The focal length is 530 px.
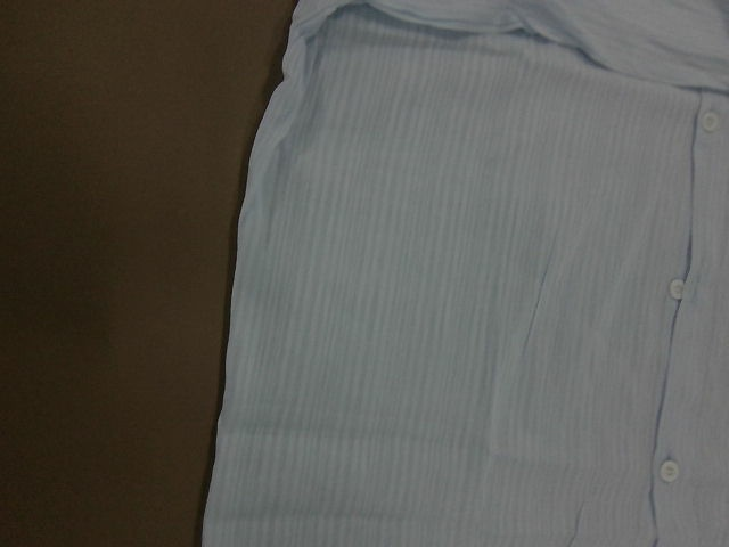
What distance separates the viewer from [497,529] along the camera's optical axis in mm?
292

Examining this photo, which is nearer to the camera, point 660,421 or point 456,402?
point 456,402

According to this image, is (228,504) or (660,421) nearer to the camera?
(228,504)

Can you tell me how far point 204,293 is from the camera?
0.877 feet

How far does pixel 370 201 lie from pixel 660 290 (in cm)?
18.3

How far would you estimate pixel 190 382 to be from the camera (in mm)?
265

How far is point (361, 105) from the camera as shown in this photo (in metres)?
0.286

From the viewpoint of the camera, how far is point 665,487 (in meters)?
0.310

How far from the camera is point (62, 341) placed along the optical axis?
254mm

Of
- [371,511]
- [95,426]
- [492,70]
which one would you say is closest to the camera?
[95,426]

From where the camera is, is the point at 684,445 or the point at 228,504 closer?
the point at 228,504

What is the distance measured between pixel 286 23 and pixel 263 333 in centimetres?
16.4

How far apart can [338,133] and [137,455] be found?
0.192 m

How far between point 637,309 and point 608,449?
0.083 metres

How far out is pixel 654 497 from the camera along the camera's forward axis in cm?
30.9

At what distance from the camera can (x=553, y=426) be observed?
11.81 inches

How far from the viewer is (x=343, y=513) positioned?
0.276 meters

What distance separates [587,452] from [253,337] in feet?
0.653

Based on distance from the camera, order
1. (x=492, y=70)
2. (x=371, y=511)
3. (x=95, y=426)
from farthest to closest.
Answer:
1. (x=492, y=70)
2. (x=371, y=511)
3. (x=95, y=426)

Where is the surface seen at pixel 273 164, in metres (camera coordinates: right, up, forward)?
(-0.047, 0.058, 0.275)

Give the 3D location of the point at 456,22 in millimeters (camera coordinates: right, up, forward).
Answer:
(51, 143, 297)

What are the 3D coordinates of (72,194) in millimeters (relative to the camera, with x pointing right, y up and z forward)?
(-142, 40, 257)

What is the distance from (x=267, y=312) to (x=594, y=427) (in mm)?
197
